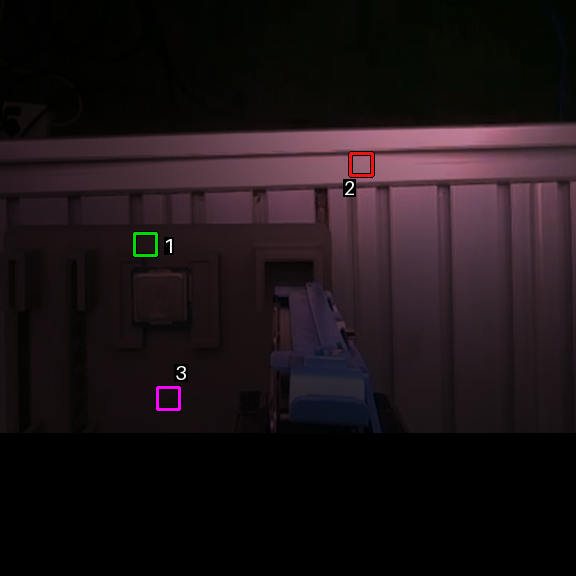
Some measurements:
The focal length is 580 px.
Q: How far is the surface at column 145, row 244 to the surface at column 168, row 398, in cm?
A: 9.9
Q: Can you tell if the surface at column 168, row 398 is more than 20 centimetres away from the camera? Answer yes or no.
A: Yes
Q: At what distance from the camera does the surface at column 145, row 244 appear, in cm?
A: 36.3
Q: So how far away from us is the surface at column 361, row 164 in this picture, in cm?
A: 37.4
